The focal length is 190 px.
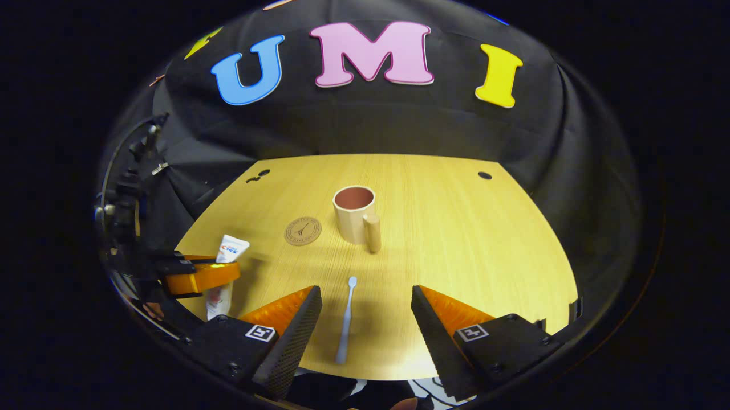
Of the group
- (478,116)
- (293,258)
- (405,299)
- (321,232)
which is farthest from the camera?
(478,116)

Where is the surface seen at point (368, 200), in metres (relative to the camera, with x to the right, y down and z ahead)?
(0.006, -0.021, 0.351)

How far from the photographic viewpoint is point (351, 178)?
1.789 feet

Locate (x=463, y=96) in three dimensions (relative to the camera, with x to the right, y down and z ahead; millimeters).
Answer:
(309, -406, 410)

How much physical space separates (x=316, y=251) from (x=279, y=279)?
0.10 metres

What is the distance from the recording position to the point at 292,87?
43.0 centimetres

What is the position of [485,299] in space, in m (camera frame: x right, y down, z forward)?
(0.204, 0.172, 0.228)

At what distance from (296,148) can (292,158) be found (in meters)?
0.08

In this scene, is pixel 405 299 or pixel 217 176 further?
pixel 217 176

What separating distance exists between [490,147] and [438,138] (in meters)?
0.22

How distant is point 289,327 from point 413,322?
218 millimetres

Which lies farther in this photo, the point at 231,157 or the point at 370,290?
the point at 231,157

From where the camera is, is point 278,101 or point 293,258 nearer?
point 293,258

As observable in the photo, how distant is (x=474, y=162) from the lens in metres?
0.60

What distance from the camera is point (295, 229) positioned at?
1.287 ft

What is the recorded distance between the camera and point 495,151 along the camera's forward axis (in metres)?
0.54

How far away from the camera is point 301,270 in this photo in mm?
310

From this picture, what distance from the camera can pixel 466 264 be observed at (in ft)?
0.95

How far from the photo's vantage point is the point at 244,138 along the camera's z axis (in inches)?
22.96

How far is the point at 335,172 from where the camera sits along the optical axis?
58.4 centimetres

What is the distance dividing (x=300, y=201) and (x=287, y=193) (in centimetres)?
7.2

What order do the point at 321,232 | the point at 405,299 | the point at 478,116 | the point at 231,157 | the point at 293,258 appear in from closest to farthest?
the point at 405,299 → the point at 293,258 → the point at 321,232 → the point at 478,116 → the point at 231,157

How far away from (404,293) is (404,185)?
1.080 ft
